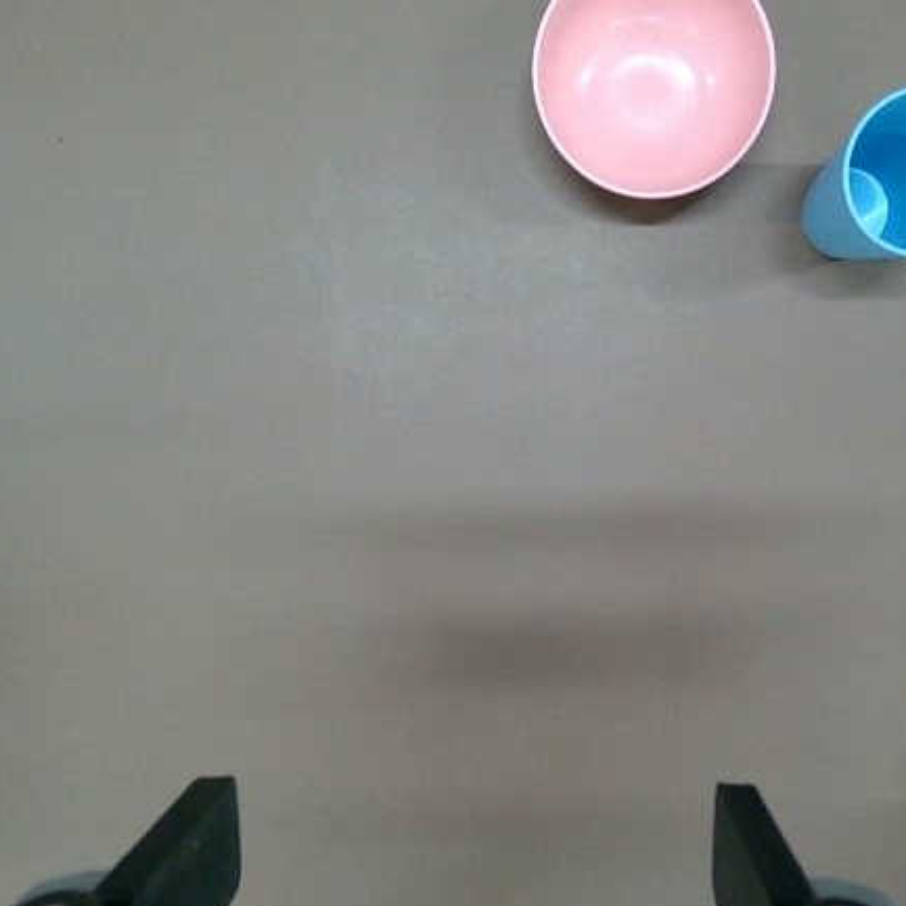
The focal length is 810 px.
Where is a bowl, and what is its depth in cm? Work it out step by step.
Position in the image: (653, 88)
Endpoints: (536, 99), (771, 99)
Apparent span = 771 - 536 = 235 px
True span ≈ 13.2 cm
Depth = focal length × true span / apparent span = 810 × 13.2 / 235 = 45.5 cm
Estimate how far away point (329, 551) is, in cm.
54.2
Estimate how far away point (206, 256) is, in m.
0.512
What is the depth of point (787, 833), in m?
0.577
